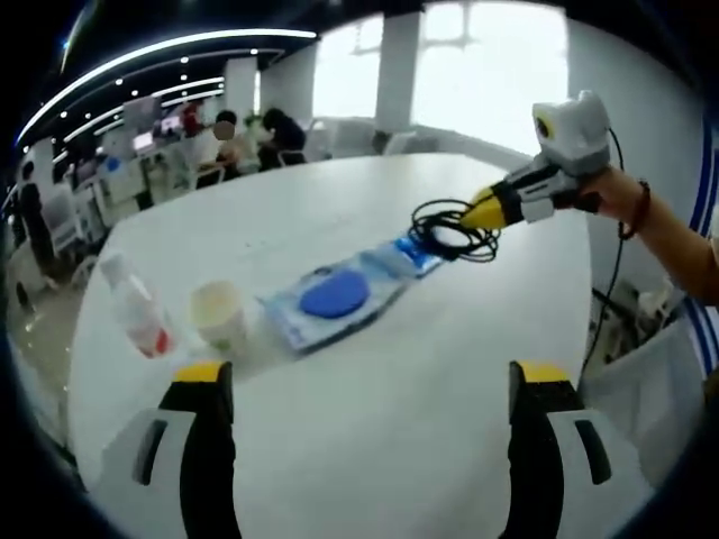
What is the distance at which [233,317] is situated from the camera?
205mm

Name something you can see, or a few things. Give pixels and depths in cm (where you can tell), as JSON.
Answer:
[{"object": "small blue packet", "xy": [418, 252]}, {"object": "pale cup", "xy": [219, 317], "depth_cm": 20.1}, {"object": "cable", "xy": [455, 233]}, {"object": "white table", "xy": [371, 439], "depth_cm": 18.5}, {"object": "clear bottle", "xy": [135, 310]}]

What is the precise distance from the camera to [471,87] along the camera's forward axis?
175.2 cm

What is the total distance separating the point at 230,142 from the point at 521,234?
2.494m

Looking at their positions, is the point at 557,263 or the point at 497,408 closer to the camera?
the point at 497,408

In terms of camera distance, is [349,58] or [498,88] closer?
[498,88]

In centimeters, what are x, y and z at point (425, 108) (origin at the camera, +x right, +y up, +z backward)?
(63.6, 176.1, -224.2)

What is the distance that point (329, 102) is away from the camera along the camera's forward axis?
329.5 centimetres

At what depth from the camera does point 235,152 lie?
1815mm

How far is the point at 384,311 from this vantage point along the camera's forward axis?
331 millimetres

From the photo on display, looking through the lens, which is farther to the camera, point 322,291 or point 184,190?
point 184,190

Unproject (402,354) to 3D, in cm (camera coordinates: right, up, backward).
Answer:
(4.1, -11.0, -27.4)

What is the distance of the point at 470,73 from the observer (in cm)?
167.5

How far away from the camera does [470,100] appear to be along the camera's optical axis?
1.842 m

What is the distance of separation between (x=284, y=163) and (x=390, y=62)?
1865 millimetres

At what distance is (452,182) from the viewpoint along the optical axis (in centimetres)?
93.2

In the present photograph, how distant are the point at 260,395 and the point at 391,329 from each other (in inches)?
7.25

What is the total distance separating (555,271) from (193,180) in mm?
2401
